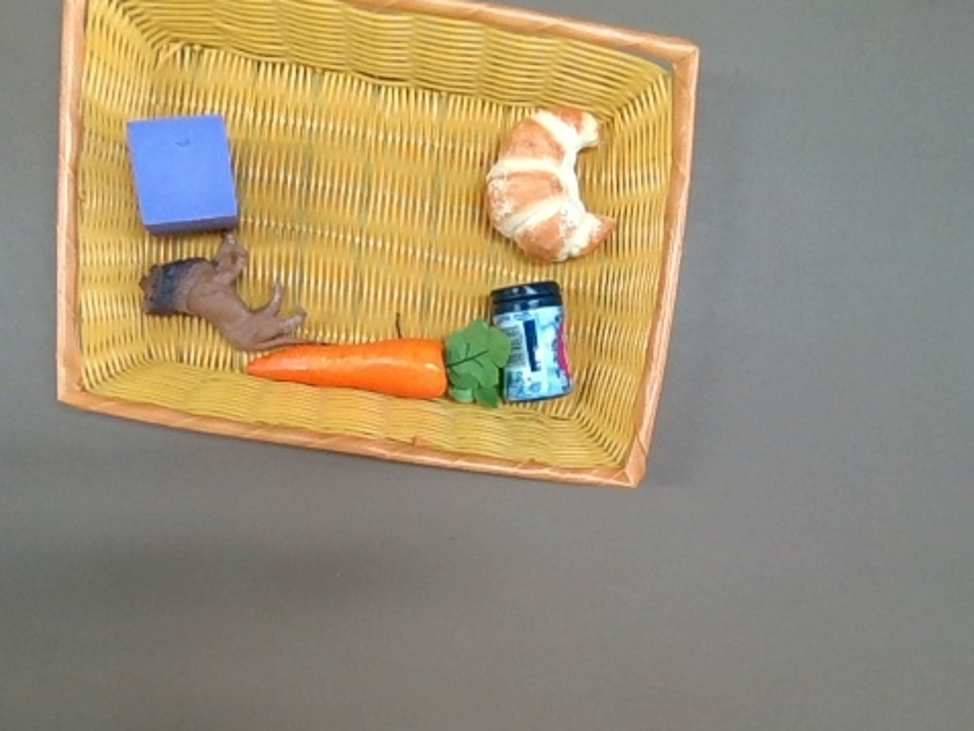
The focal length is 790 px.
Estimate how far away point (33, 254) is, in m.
0.55
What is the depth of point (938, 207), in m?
0.57
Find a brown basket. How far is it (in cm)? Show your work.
Position in the image: (370, 101)
Edges: (59, 176), (678, 263)
Span in the image = sqrt((678 - 59)**2 + (263 - 176)**2) = 625 px
Physical span ~ 39.5 cm
Depth = focal length * physical span / span in the image = 790 * 39.5 / 625 = 49.9 cm
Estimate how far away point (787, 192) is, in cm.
56.4
